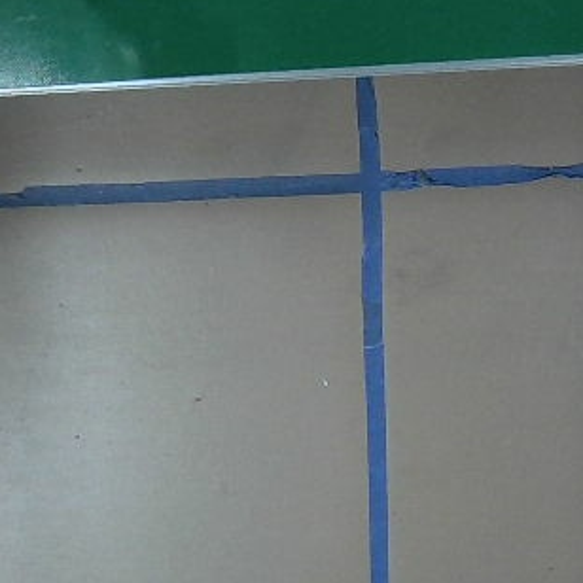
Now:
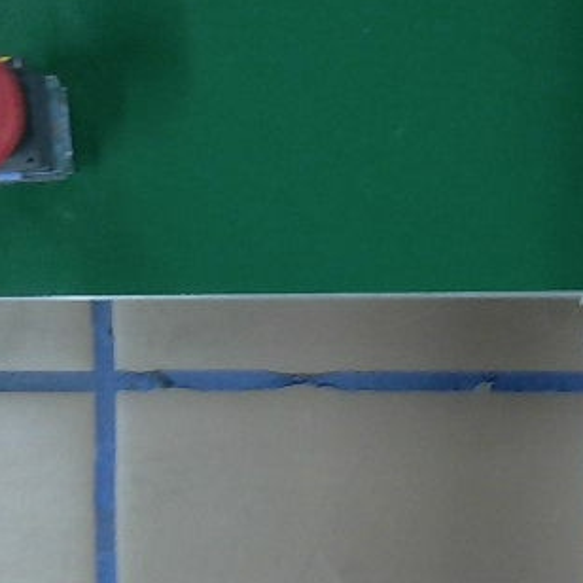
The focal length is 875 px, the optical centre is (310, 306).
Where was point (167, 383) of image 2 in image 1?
[428, 181]
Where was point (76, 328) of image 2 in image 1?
[344, 132]
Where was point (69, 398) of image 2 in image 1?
[337, 199]
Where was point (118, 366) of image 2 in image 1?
[383, 167]
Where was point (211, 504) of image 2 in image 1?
[469, 294]
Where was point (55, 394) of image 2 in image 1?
[326, 196]
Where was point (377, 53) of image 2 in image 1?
out of view
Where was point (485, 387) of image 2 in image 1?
out of view
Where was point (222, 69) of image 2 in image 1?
out of view
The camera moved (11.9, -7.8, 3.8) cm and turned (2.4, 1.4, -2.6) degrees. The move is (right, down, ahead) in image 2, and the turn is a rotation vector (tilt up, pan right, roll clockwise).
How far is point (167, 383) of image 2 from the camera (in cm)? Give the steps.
Same point in image 1: (428, 181)
Lens distortion: small
With the camera's turn undone = (428, 181) rotated by (-2.4, -1.4, 2.6) degrees = (410, 223)
Disparity in x = 410 − 167 = 243 px
Pixels from centre = 410 − 310 = 100 px
Depth = (focal length × move right − pixels from centre × move ahead) / disparity = (875 × 11.9 − 100 × 3.8) / 243 = (10412.5 − 380) / 243 = 10032.5 / 243 = 41.3 cm
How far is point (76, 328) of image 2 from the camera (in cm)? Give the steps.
Same point in image 1: (344, 132)
Lens distortion: small
With the camera's turn undone = (344, 132) rotated by (-2.4, -1.4, 2.6) degrees = (329, 171)
Disparity in x = 329 − 76 = 253 px
Pixels from centre = 329 − 310 = 19 px
Depth = (focal length × move right − pixels from centre × move ahead) / disparity = (875 × 11.9 − 19 × 3.8) / 253 = (10412.5 − 72.2) / 253 = 10340.3 / 253 = 40.9 cm
